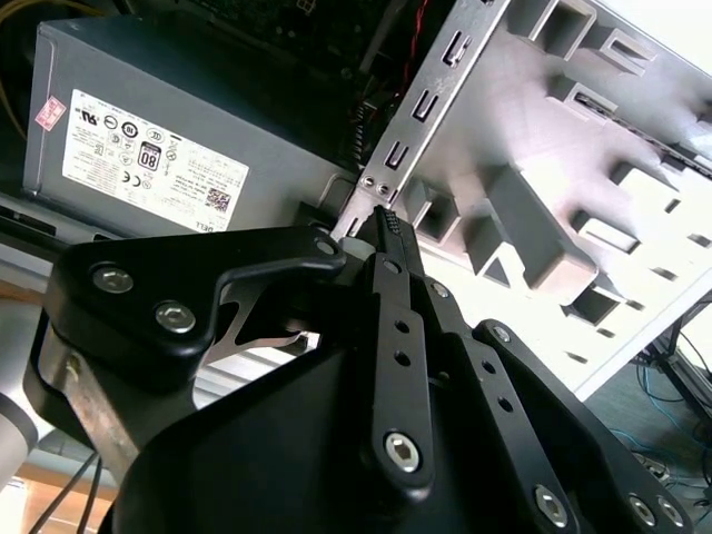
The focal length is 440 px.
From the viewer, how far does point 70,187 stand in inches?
8.02

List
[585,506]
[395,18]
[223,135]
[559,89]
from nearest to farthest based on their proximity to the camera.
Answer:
[585,506]
[395,18]
[223,135]
[559,89]

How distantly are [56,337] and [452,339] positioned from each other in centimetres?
8.0

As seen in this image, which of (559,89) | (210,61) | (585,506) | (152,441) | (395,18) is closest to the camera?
(152,441)

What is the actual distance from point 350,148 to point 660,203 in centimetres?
27.7

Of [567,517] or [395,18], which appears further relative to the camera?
[395,18]

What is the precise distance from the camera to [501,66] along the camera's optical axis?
310 millimetres

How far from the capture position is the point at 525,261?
26.1cm

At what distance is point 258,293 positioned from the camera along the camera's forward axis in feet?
0.33

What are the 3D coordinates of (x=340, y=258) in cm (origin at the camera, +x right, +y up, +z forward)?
(-0.4, 0.1, 11.9)

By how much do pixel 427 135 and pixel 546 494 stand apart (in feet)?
0.44

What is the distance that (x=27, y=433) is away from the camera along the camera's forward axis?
1.280ft

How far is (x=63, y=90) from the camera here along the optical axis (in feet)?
0.59

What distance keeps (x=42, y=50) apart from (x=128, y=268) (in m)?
0.15

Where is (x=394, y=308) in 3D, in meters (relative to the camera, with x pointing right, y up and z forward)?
(0.009, -0.010, 0.101)

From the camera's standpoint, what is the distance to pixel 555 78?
0.31 meters

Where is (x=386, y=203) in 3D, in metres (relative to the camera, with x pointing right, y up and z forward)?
(0.014, 0.026, 0.188)

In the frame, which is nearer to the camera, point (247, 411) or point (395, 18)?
point (247, 411)

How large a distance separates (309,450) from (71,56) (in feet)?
0.61

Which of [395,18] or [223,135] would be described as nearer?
[395,18]

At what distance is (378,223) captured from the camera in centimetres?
15.0

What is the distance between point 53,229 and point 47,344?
0.511 ft

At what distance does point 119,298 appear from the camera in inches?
2.92
